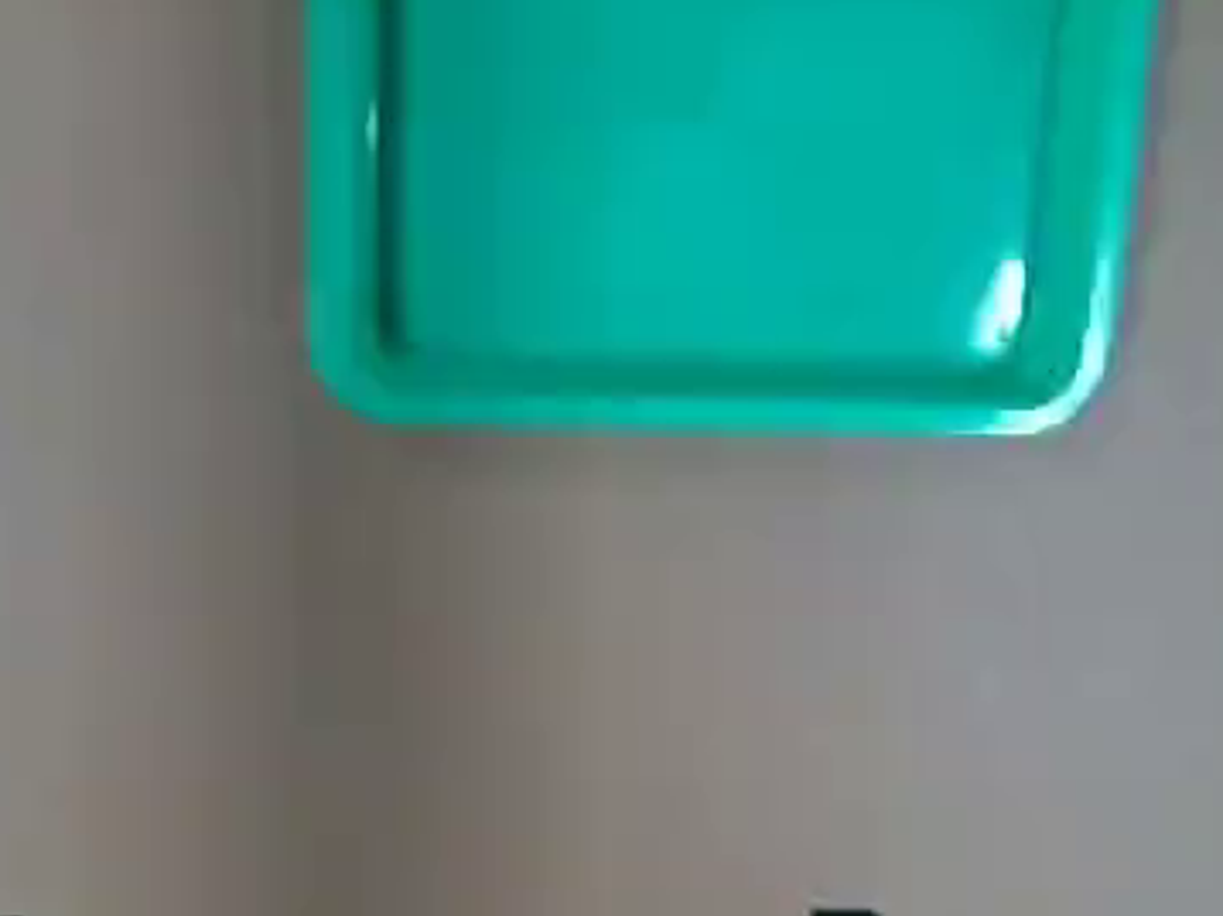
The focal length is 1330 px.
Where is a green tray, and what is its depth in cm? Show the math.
Location: (725, 59)
Opposite edges: (308, 77), (1145, 90)
Size in the image = √((1145 − 308)² + (90 − 77)²) = 837 px
True size ≈ 33.9 cm
Distance = focal length × true size / size in the image = 1330 × 33.9 / 837 = 53.9 cm
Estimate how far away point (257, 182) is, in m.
0.555
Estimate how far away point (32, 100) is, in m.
0.547
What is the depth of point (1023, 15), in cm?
54.4
